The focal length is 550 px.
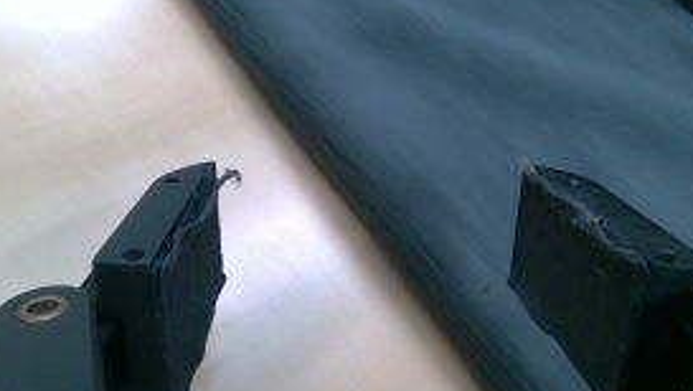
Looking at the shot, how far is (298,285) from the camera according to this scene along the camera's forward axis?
13.7 centimetres

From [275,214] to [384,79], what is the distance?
0.211 feet

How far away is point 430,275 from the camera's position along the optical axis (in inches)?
5.72

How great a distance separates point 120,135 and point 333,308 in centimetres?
7.4

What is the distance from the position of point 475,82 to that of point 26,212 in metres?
0.144

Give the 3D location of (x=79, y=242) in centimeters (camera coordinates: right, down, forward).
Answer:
(-6.4, 1.1, 12.8)

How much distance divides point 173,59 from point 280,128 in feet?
0.130

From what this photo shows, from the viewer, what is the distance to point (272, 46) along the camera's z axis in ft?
0.577

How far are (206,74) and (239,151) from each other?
0.095 feet

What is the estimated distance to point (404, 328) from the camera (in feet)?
0.454

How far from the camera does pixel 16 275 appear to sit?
12.1cm

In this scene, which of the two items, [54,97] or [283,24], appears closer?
[54,97]

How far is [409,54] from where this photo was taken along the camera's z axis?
191mm

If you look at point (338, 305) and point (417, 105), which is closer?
point (338, 305)

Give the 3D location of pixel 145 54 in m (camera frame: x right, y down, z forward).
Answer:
(-0.061, -0.043, 0.163)

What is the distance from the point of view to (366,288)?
14.1cm

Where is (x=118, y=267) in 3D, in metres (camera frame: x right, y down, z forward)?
(-0.029, 0.009, 0.067)

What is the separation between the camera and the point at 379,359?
0.133 metres

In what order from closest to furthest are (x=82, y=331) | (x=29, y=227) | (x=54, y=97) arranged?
(x=82, y=331)
(x=29, y=227)
(x=54, y=97)

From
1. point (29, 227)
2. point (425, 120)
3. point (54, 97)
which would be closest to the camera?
point (29, 227)

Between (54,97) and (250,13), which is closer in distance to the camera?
(54,97)

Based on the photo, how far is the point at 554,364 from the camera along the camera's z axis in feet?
0.419

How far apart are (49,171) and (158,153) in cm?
2.7
